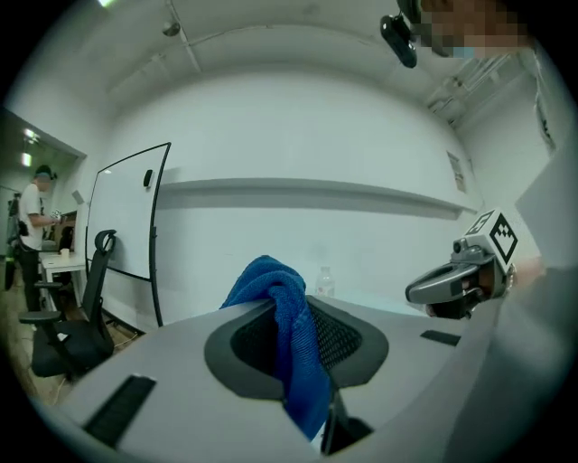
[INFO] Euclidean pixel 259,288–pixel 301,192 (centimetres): 95.1
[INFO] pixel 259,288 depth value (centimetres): 10.2
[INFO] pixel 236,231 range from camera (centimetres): 93.2
